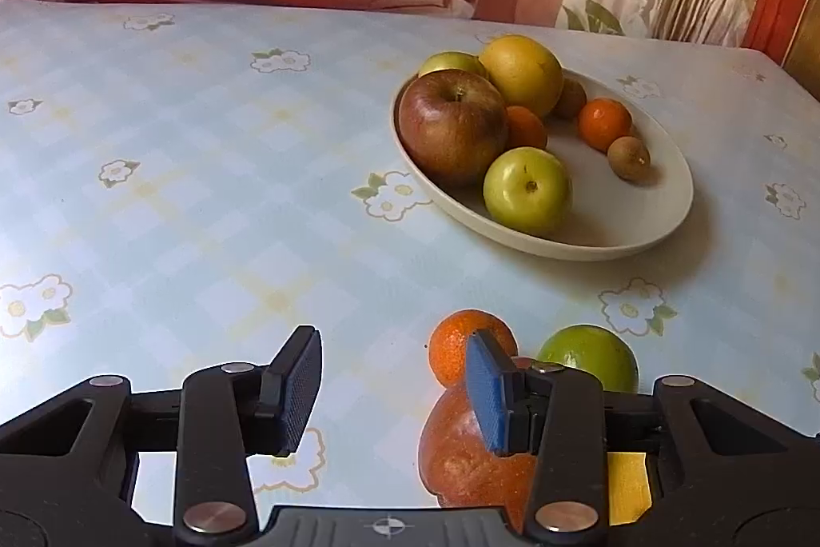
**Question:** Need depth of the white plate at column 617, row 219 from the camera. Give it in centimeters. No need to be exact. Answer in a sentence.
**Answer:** From where the picture was taken, the white plate at column 617, row 219 is about 32 cm away.

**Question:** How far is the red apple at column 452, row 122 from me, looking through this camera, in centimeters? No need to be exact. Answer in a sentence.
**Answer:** The camera sees the red apple at column 452, row 122 at a depth of 29 cm.

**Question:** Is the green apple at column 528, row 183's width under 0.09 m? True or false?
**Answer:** true

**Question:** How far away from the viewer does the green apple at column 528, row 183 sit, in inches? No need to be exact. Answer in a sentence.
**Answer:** Along the camera's viewing axis, the green apple at column 528, row 183 is 11 in out.

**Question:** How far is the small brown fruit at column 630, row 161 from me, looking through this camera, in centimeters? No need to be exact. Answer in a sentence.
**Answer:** Measured from the camera, the small brown fruit at column 630, row 161 is 34 cm away.

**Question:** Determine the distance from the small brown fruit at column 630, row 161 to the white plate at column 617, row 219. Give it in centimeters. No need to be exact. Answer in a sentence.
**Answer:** The actual distance between the small brown fruit at column 630, row 161 and the white plate at column 617, row 219 is close to 4 cm.

